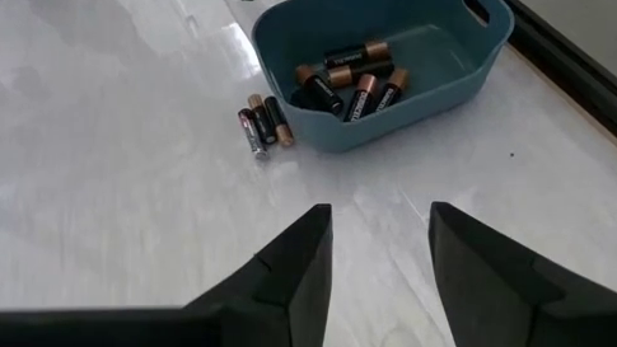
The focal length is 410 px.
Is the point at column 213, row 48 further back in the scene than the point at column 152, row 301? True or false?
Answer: True.
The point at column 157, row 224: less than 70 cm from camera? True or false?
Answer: True.
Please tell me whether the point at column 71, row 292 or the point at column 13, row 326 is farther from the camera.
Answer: point at column 71, row 292
